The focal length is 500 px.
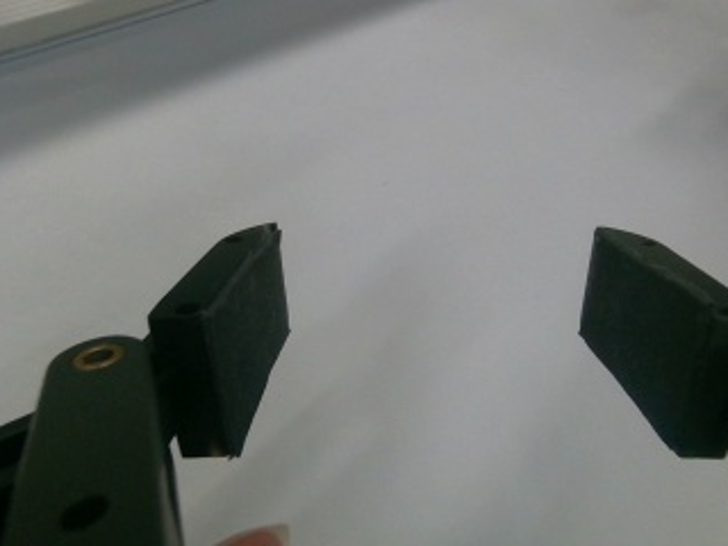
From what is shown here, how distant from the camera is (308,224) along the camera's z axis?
0.616 ft

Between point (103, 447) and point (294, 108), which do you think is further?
point (294, 108)

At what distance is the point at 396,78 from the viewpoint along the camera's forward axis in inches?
9.33

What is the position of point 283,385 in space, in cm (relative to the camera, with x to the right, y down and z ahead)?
(-2.5, 3.5, 15.6)

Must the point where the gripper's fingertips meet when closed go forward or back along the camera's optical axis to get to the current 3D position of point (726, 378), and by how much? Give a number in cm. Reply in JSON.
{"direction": "back", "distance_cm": 3.9}

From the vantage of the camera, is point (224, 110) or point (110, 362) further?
point (224, 110)

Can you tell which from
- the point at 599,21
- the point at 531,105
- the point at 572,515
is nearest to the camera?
the point at 572,515

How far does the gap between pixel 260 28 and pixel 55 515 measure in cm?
23.5

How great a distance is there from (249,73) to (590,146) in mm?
166

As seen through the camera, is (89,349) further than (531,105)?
No

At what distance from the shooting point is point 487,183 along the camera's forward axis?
0.214 meters

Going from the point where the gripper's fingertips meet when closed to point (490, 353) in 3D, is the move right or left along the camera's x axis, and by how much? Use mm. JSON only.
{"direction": "right", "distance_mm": 26}

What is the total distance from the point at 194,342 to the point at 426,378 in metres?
0.103

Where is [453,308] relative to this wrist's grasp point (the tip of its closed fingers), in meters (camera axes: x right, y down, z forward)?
(0.014, 0.011, 0.069)

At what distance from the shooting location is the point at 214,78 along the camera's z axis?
8.55 inches

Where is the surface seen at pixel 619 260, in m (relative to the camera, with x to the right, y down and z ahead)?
(0.049, -0.002, 0.091)

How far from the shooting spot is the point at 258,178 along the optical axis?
7.65 inches

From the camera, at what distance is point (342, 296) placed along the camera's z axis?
0.573 feet

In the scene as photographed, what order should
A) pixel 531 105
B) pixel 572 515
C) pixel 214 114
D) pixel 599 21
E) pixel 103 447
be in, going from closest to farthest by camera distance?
1. pixel 103 447
2. pixel 572 515
3. pixel 214 114
4. pixel 531 105
5. pixel 599 21

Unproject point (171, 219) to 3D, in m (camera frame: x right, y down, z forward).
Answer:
(-0.067, -0.019, 0.179)

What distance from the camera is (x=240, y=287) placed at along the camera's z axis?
86 mm

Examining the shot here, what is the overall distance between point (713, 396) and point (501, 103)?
0.652 ft

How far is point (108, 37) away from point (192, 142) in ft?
0.224

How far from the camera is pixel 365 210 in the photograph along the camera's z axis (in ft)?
0.640

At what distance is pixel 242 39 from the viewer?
232mm

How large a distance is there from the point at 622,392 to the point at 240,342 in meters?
0.147

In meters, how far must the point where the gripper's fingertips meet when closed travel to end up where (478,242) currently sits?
0.091
